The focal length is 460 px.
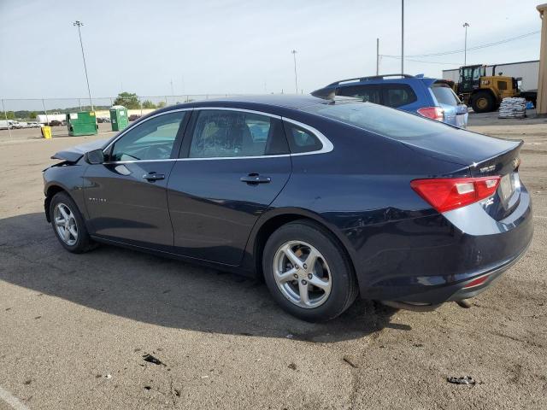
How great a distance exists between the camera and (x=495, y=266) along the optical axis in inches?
110

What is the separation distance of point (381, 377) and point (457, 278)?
73 cm

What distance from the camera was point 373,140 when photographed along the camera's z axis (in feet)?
9.87

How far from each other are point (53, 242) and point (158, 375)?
11.6ft

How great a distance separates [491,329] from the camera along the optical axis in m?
3.11

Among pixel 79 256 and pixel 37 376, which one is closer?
pixel 37 376

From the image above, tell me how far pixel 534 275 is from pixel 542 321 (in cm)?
83

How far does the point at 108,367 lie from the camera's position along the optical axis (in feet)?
9.61

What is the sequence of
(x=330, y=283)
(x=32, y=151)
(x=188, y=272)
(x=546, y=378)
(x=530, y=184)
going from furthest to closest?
(x=32, y=151)
(x=530, y=184)
(x=188, y=272)
(x=330, y=283)
(x=546, y=378)

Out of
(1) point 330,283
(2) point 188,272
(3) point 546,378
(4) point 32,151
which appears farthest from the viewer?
(4) point 32,151

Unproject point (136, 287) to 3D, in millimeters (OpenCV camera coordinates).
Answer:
(-1244, 748, 4168)

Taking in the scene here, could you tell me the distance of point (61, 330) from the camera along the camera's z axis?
11.3 feet

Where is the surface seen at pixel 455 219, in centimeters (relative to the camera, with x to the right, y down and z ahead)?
(105, 8, 264)

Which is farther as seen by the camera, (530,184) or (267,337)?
(530,184)

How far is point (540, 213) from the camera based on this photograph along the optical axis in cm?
560

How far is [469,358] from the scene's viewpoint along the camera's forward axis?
9.18ft

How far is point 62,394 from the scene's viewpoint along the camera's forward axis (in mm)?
2684

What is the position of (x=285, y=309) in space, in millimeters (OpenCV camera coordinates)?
(86, 784, 3441)

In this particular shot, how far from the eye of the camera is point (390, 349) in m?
2.94

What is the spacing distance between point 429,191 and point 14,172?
41.0 feet

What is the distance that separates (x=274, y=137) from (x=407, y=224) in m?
1.22

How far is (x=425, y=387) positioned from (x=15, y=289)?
3.67 metres

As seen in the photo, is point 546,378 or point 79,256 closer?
point 546,378
